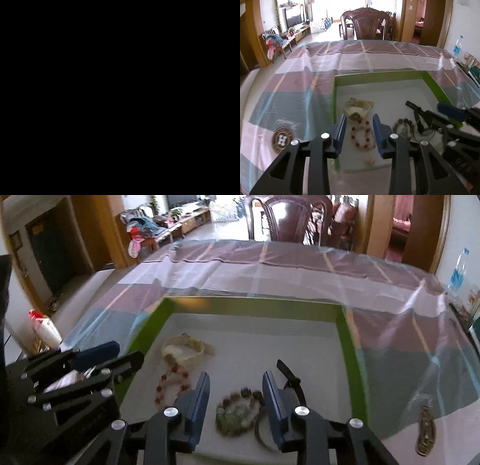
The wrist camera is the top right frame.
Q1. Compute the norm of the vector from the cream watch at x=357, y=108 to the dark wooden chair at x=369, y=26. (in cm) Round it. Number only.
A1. 87

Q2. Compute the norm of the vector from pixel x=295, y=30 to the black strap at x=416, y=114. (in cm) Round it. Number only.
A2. 448

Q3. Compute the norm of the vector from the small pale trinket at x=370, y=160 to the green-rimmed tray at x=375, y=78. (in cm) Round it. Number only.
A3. 20

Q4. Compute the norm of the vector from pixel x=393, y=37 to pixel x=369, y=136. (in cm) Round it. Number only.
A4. 267

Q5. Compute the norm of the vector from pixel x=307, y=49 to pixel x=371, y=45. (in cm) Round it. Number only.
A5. 40

